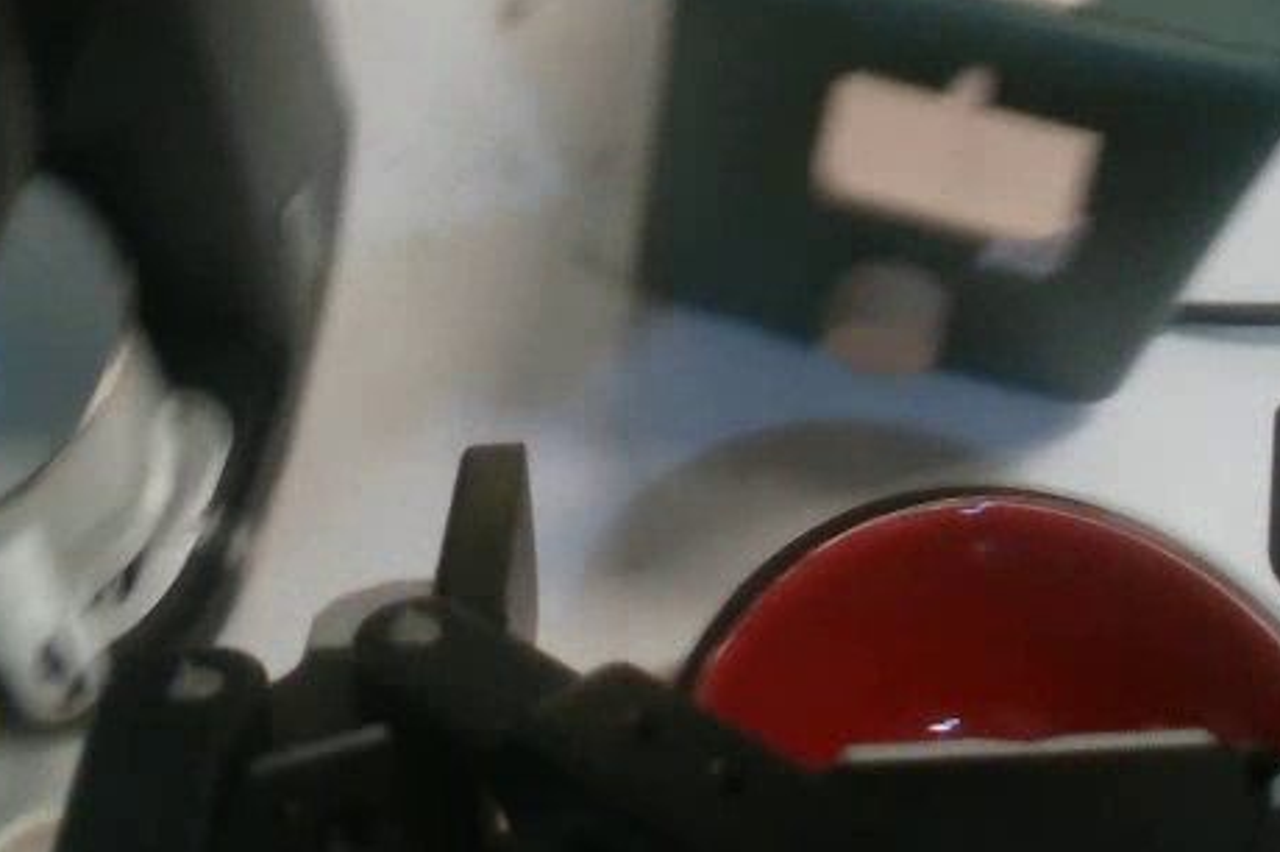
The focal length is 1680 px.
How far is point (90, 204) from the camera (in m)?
0.363
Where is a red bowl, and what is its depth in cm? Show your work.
Location: (978, 613)
Endpoints: (710, 631), (1275, 624)
Size in the image = √((1275 - 710)² + (631 - 624)²) = 565 px
Real size ≈ 12.4 cm
Distance = focal length × real size / size in the image = 1680 × 12.4 / 565 = 36.9 cm
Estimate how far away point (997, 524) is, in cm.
38.5
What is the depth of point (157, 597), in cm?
39.7
